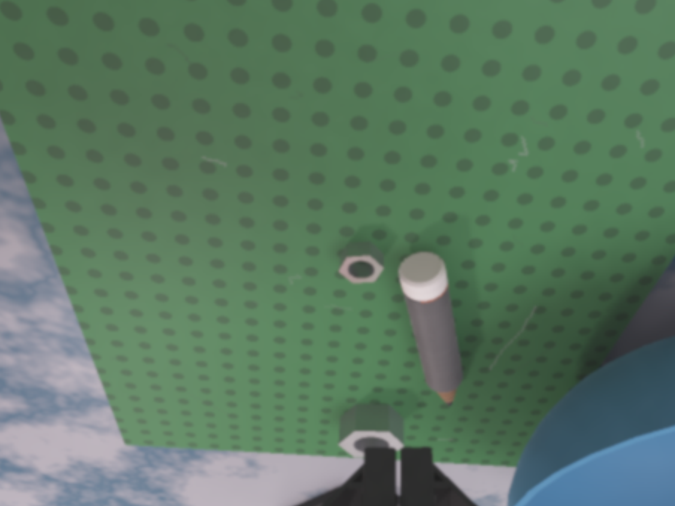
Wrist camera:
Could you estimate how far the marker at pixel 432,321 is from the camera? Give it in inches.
The camera is 8.2 in from the marker at pixel 432,321.
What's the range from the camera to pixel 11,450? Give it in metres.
It's 0.336 m away.
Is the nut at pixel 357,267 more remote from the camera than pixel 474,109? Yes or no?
yes
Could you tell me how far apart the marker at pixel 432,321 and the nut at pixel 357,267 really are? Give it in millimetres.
~31 mm
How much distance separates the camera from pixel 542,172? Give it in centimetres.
Depth: 17.8 cm.
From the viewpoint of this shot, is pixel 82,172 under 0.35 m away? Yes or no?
yes
